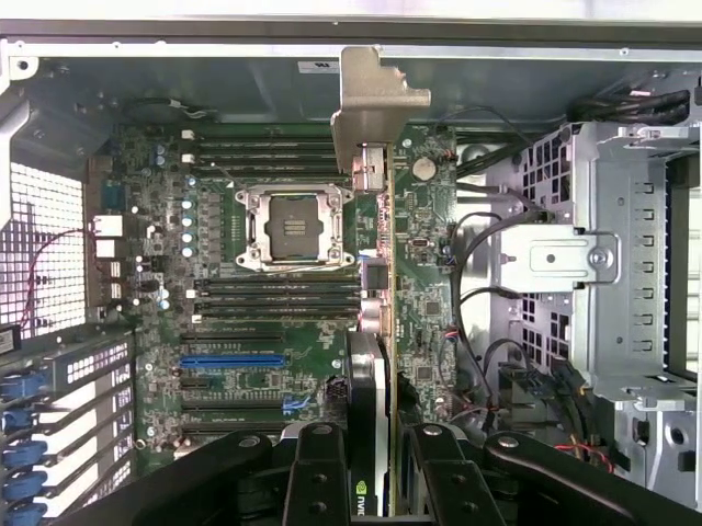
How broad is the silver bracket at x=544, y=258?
Best guess: 4.7 cm.
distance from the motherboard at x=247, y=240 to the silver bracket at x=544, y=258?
About 23.7 cm.
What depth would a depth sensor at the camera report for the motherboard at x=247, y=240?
It's 37.3 cm away.
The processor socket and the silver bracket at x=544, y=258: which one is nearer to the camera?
The silver bracket is nearer.
